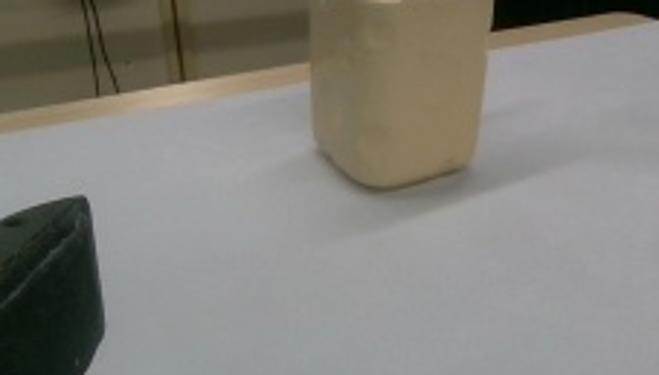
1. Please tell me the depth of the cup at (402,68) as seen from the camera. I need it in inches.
Its depth is about 12.4in.
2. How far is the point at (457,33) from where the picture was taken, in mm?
Approximately 319mm.
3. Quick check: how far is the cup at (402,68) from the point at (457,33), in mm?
Close to 35mm.
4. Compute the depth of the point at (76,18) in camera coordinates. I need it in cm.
139.9cm.
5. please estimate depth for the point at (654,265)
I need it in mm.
That's 296mm.
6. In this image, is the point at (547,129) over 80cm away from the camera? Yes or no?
no
